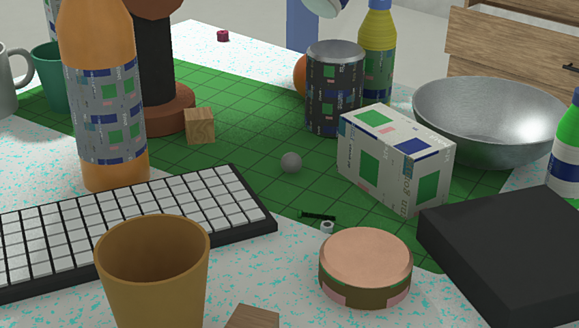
* **distance camera to the gear at column 222, row 35 (mm):** 1130
* **distance camera to the ball at column 291, row 162 (mm):** 752
* **distance camera to the nut at column 327, row 227 (mm):** 667
